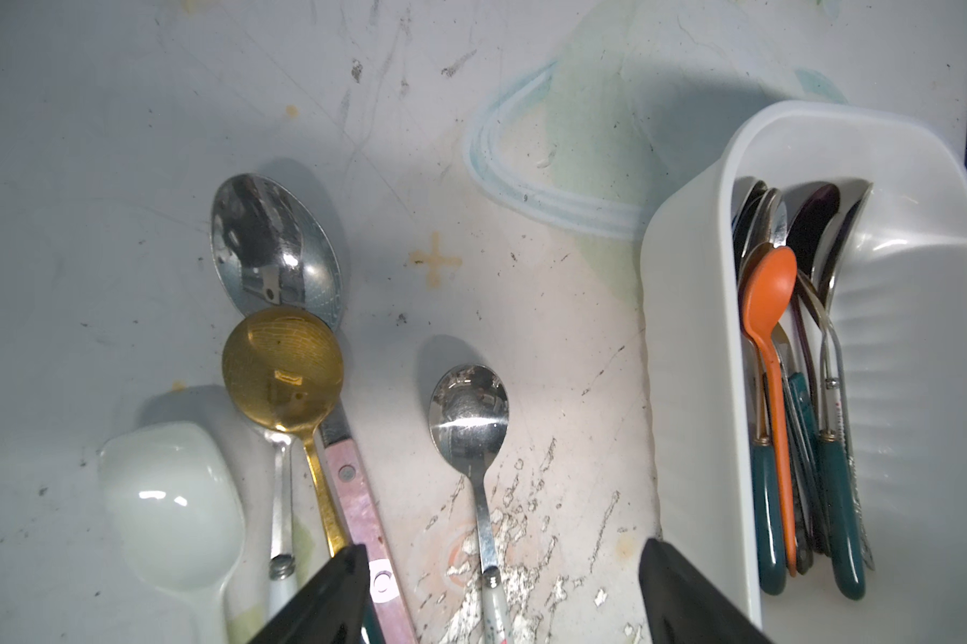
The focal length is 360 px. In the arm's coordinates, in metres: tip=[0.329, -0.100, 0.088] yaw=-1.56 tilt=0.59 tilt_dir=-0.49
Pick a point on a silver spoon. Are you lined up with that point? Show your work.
Silver spoon: pixel (470, 401)
Where the gripper would land: (459, 467)
Error right in the picture ≈ 0.002 m
Error up in the picture ≈ 0.029 m
Picture right, in the arm's axes = (cos(yaw), sin(yaw)) = (cos(-1.56), sin(-1.56)) = (0.011, -1.000)
Picture up, in the arm's axes = (-sin(yaw), cos(yaw)) = (1.000, 0.011)
Move = error right × picture right + error up × picture up = 0.002 × (0.011, -1.000) + 0.029 × (1.000, 0.011) = (0.029, -0.002) m
New position = tip + move = (0.329, -0.100) + (0.029, -0.002) = (0.358, -0.102) m
Length of the move = √(0.029² + (-0.002)²) = 0.029 m
Lined up (within 0.02 m)? 0.029 ≥ 0.02, so no
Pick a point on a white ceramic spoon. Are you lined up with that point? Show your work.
White ceramic spoon: pixel (166, 481)
Where the gripper would land: (459, 467)
Error right in the picture ≈ -0.105 m
Error up in the picture ≈ 0.006 m, after correcting for the viewing angle (in raw pixels, the point is below the landing spot)
Picture right, in the arm's axes = (cos(yaw), sin(yaw)) = (cos(-1.56), sin(-1.56)) = (0.011, -1.000)
Picture up, in the arm's axes = (-sin(yaw), cos(yaw)) = (1.000, 0.011)
Move = error right × picture right + error up × picture up = -0.105 × (0.011, -1.000) + 0.006 × (1.000, 0.011) = (0.005, 0.105) m
New position = tip + move = (0.329, -0.100) + (0.005, 0.105) = (0.334, 0.005) m
Length of the move = √(0.005² + 0.105²) = 0.105 m
Lined up (within 0.02 m)? 0.105 ≥ 0.02, so no
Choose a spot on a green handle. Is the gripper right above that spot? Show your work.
Green handle: pixel (843, 528)
Where the gripper would land: (459, 467)
Error right in the picture ≈ 0.213 m
Error up in the picture ≈ -0.045 m
Picture right, in the arm's axes = (cos(yaw), sin(yaw)) = (cos(-1.56), sin(-1.56)) = (0.011, -1.000)
Picture up, in the arm's axes = (-sin(yaw), cos(yaw)) = (1.000, 0.011)
Move = error right × picture right + error up × picture up = 0.213 × (0.011, -1.000) + (-0.045) × (1.000, 0.011) = (-0.043, -0.213) m
New position = tip + move = (0.329, -0.100) + (-0.043, -0.213) = (0.286, -0.313) m
Length of the move = √((-0.043)² + (-0.213)²) = 0.217 m
Lined up (within 0.02 m)? 0.217 ≥ 0.02, so no
